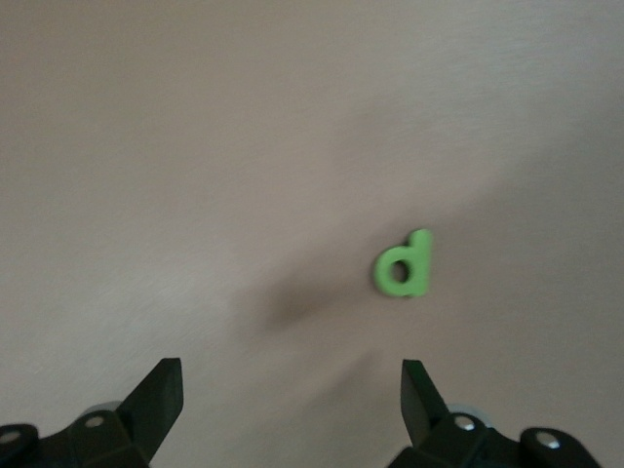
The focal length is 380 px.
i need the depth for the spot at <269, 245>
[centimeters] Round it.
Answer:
About 19 cm
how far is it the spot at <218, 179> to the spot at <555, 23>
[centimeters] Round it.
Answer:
About 17 cm
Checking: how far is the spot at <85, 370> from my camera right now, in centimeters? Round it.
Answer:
About 21 cm
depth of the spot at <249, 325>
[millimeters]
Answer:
About 198 mm
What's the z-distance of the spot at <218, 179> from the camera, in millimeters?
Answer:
About 192 mm
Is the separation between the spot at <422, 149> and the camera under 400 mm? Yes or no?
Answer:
Yes
